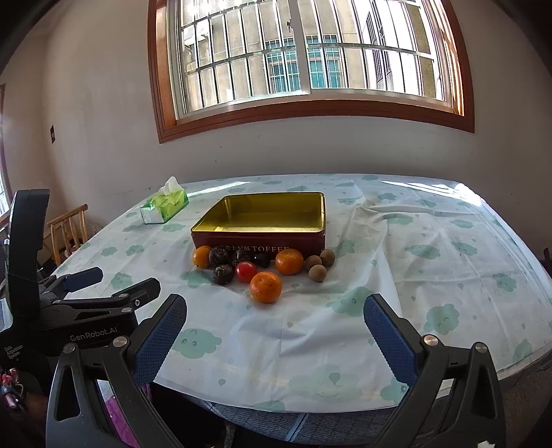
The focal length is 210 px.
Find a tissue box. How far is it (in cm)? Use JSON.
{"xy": [159, 207], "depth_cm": 51.9}
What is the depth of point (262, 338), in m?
0.219
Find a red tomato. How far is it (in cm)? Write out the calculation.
Pixel: (246, 270)
Edge pixels: (238, 279), (251, 262)
Span in the image = √((251 − 238)² + (279 − 262)²) = 21 px
Physical span ≈ 3.1 cm
Distance from the camera = focal length × physical span ÷ span in the image = 210 × 3.1 ÷ 21 = 31.0 cm
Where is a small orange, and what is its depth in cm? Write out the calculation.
Pixel: (265, 286)
Edge pixels: (258, 301), (273, 272)
Span in the image = √((273 − 258)² + (301 − 272)²) = 33 px
Physical span ≈ 4.1 cm
Distance from the camera = focal length × physical span ÷ span in the image = 210 × 4.1 ÷ 33 = 26.1 cm
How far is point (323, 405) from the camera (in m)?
0.143
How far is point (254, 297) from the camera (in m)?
0.264
